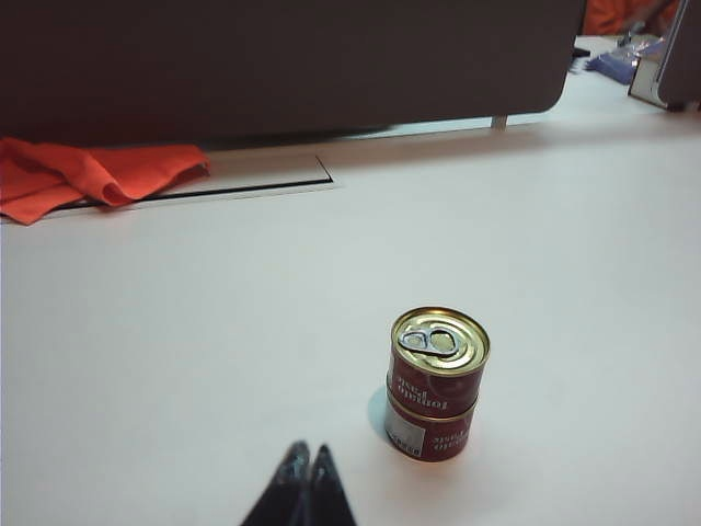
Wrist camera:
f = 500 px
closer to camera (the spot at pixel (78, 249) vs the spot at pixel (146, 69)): the spot at pixel (78, 249)
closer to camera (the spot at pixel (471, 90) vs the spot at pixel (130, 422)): the spot at pixel (130, 422)
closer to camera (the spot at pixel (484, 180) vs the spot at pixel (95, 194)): the spot at pixel (95, 194)
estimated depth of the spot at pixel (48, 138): 61.0 cm
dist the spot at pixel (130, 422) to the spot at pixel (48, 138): 45.8 cm
